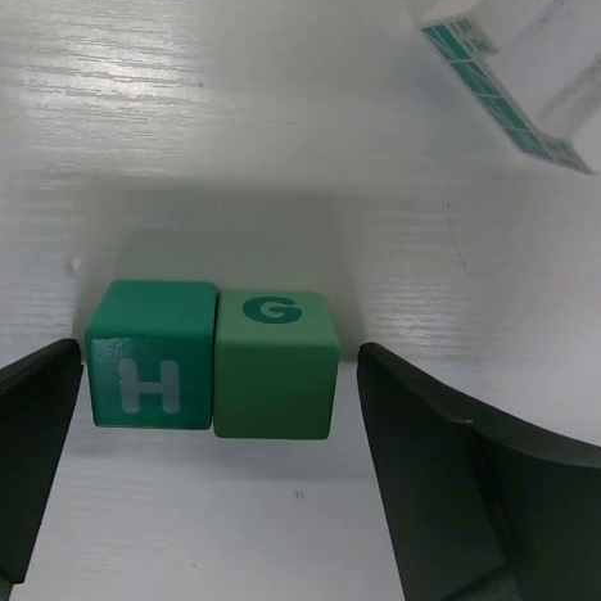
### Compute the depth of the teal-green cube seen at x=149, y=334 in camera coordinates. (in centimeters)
11.7

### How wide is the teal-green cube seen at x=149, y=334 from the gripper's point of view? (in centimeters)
3.0

